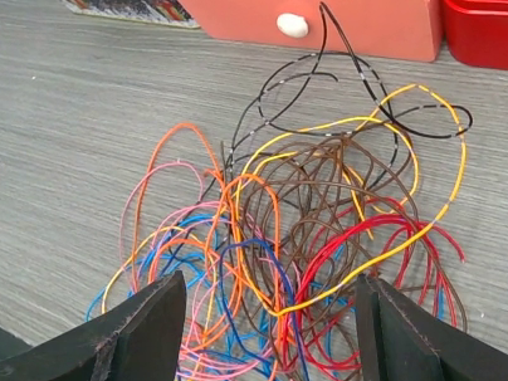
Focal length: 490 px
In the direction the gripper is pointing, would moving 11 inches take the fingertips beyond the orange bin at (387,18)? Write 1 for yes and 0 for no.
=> 1
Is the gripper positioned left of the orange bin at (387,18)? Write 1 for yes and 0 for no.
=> 1
